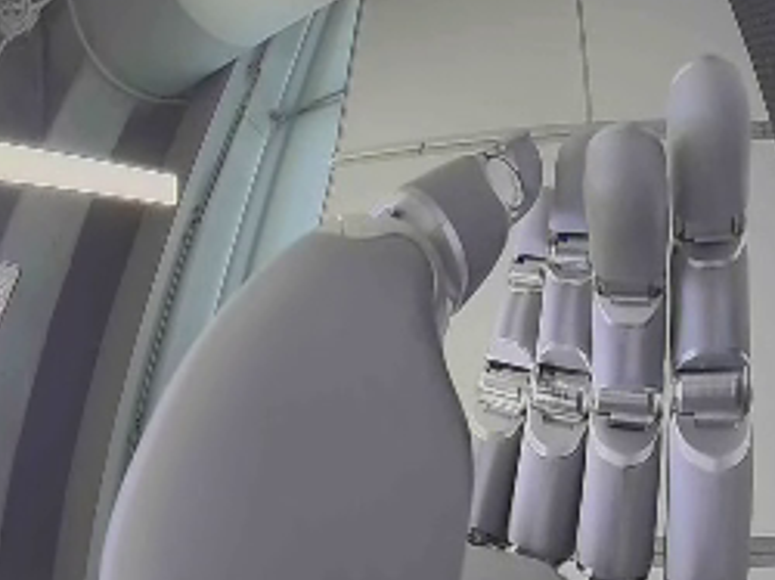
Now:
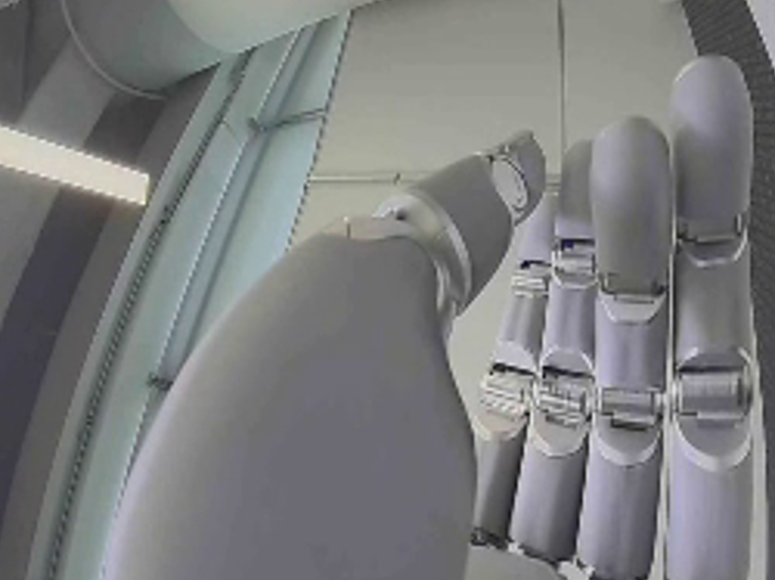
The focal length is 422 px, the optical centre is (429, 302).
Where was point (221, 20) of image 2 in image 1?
[233, 16]
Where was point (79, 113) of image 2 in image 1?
[103, 126]
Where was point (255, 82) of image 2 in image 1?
[273, 72]
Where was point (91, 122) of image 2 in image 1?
[116, 133]
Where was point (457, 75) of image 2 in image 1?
[475, 37]
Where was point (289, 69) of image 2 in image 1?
[306, 55]
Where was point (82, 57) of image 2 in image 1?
[100, 72]
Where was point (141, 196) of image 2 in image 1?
[171, 198]
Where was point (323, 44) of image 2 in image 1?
[337, 25]
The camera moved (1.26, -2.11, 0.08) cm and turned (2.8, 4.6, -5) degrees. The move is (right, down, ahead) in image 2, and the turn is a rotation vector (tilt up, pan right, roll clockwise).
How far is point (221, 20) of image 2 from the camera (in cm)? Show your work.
In image 1: (233, 16)
Lens distortion: too large to triangulate
Estimated depth ≈ 135.6 cm
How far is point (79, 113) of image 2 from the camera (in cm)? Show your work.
In image 1: (103, 126)
Lens distortion: too large to triangulate
Estimated depth ≈ 134.3 cm
